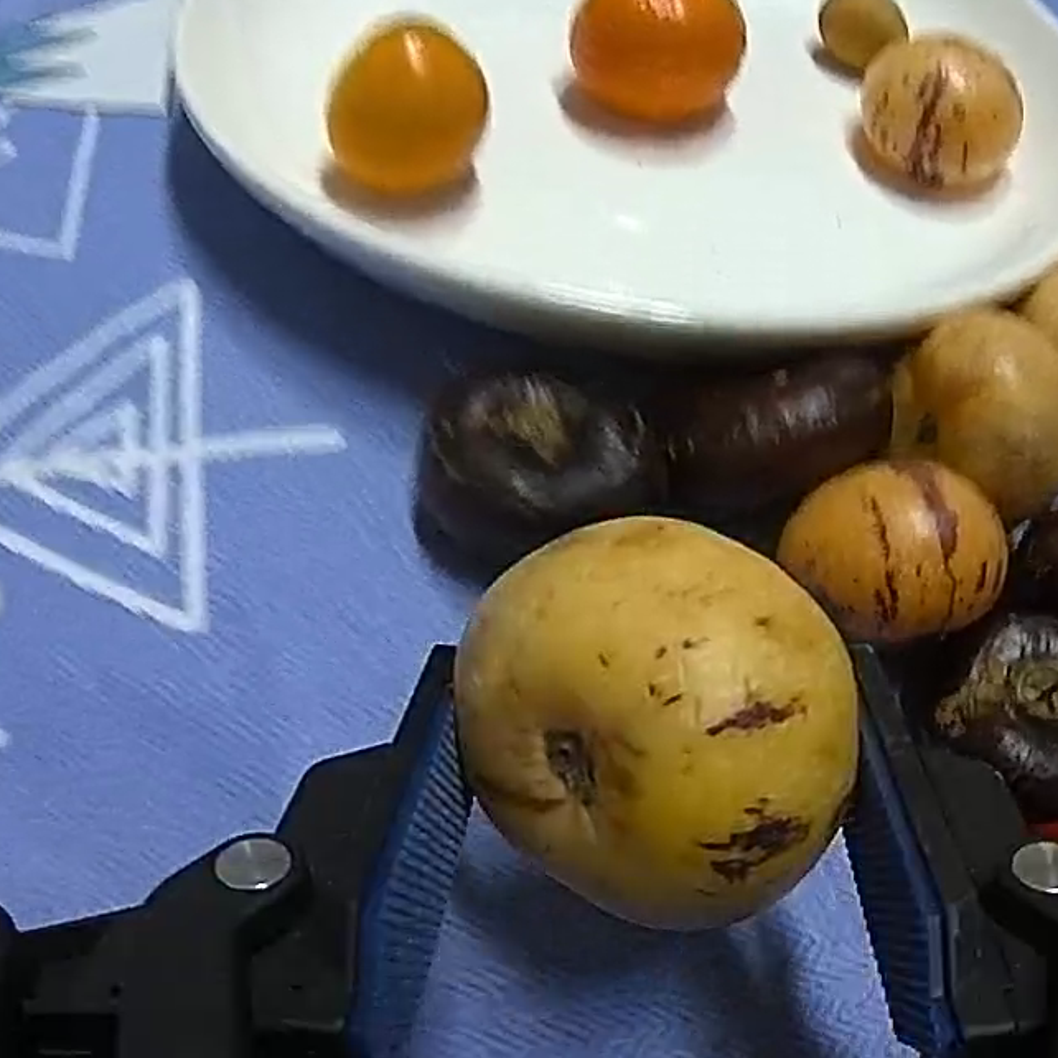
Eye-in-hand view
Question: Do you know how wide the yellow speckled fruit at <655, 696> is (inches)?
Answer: That'd be about 1.7 in.

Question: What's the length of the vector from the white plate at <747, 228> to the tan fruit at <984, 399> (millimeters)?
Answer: Looks like 87 mm.

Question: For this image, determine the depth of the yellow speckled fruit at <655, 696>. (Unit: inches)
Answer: Close to 3.5 in.

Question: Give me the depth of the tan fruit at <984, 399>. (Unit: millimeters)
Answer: Its depth is about 173 mm.

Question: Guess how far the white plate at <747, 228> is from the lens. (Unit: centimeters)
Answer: Its depth is about 24.0 cm.

